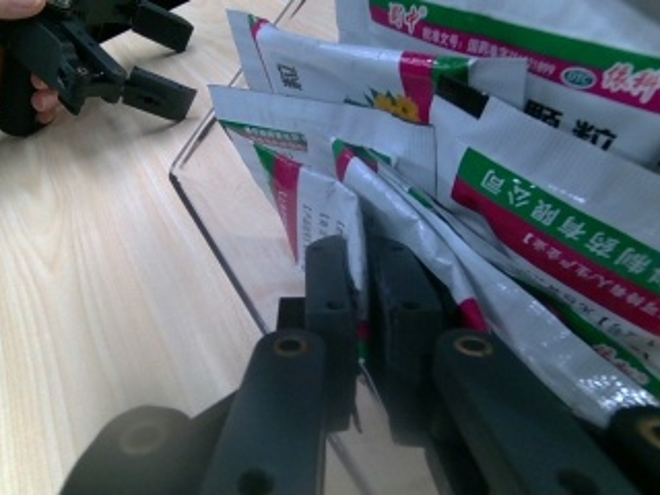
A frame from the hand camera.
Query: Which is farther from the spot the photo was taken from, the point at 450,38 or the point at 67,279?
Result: point at 67,279
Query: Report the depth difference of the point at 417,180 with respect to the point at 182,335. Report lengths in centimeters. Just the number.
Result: -10.2
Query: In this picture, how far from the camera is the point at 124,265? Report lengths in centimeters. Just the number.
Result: 22.2
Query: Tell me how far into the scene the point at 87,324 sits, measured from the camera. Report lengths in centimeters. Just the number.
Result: 20.4
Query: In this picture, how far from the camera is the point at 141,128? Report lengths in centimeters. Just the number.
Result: 29.5
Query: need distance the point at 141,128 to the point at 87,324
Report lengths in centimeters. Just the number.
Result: 14.8
